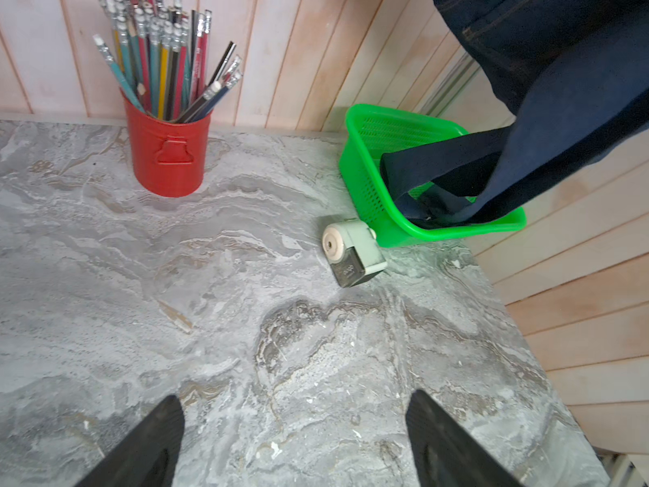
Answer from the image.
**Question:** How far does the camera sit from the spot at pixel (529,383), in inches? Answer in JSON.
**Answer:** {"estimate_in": 19}

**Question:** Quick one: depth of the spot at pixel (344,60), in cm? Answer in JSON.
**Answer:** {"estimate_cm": 48}

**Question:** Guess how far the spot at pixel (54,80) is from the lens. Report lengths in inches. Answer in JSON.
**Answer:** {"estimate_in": 12}

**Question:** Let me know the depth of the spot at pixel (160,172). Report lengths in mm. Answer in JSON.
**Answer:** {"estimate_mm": 309}

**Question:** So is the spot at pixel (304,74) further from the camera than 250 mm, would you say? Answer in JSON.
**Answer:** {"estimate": true}

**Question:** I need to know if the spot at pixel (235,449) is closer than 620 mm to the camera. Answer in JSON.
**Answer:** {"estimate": true}

